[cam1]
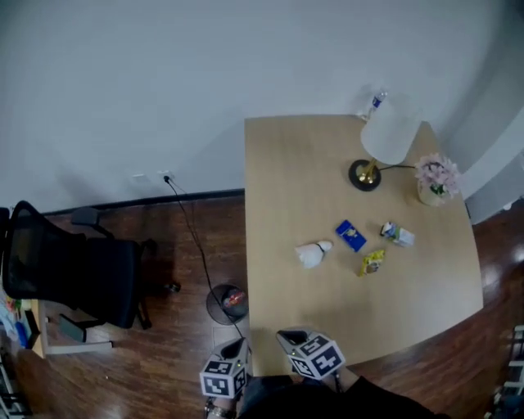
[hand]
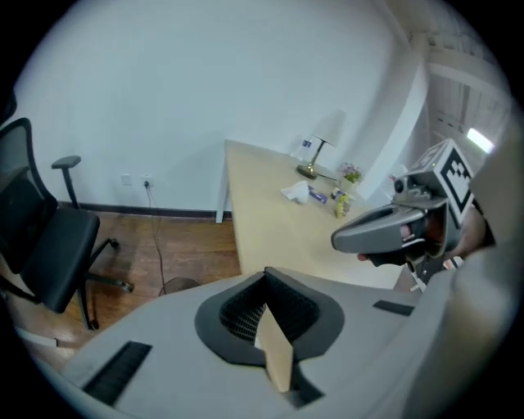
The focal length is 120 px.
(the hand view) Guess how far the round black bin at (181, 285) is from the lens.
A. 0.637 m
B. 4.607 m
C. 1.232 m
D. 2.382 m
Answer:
A. 0.637 m
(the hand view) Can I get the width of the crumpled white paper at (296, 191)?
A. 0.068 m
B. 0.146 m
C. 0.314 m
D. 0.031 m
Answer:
A. 0.068 m
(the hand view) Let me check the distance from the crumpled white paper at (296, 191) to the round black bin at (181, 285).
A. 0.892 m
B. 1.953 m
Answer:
A. 0.892 m
